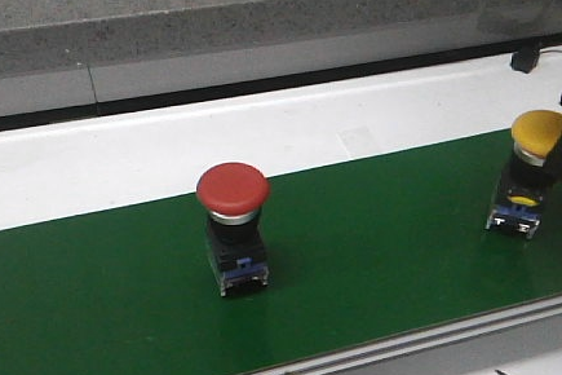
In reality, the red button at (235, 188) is 3.7 cm wide.
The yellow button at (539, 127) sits 36.2 cm from the camera.
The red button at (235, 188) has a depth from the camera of 31.9 cm.
